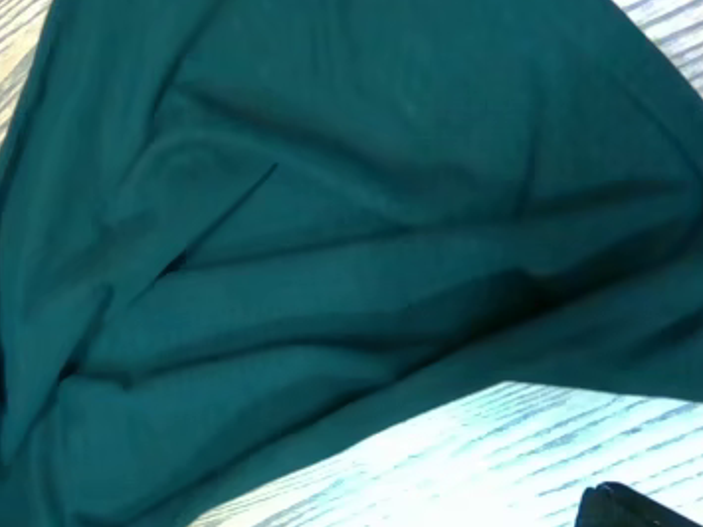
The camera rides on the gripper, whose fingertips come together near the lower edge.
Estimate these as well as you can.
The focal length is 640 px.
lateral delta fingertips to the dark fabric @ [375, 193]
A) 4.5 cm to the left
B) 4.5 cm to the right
B) 4.5 cm to the right
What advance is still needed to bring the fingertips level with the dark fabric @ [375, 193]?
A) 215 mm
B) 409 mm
A) 215 mm
